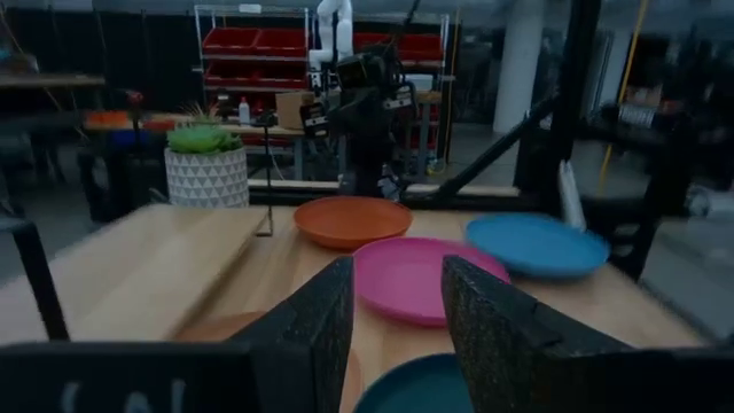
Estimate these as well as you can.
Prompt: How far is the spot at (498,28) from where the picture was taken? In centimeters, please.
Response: 389.0 cm

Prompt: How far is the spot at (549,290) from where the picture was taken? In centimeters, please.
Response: 45.3 cm

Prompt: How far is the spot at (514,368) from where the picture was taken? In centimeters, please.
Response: 6.6 cm

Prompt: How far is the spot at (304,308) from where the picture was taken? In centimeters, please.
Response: 7.2 cm

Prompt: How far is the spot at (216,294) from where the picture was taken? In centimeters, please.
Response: 40.9 cm

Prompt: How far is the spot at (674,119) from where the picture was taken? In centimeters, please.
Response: 67.3 cm

